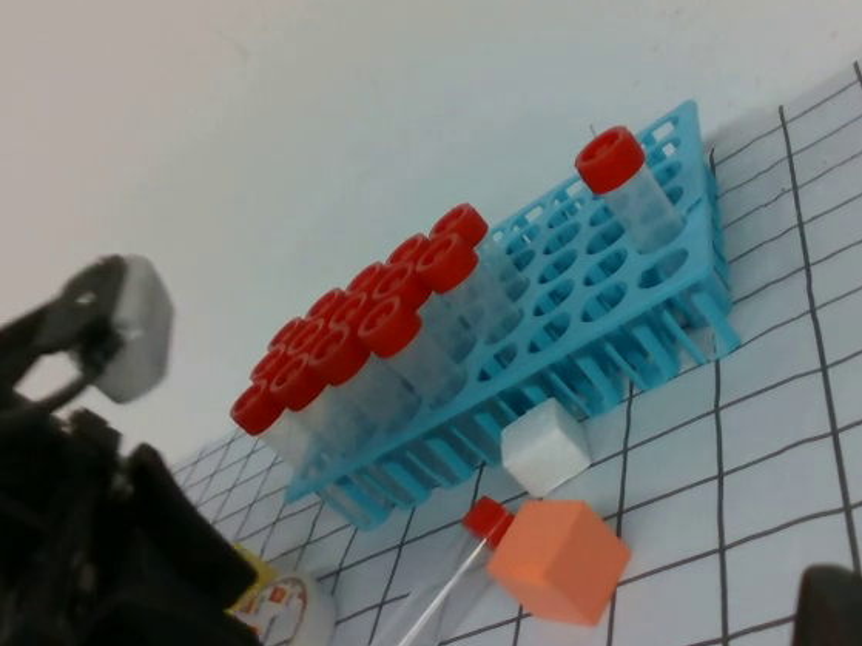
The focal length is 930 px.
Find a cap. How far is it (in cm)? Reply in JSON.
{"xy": [611, 159], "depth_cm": 40.6}
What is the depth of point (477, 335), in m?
0.471
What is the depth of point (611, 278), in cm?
43.9
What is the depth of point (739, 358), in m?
0.417
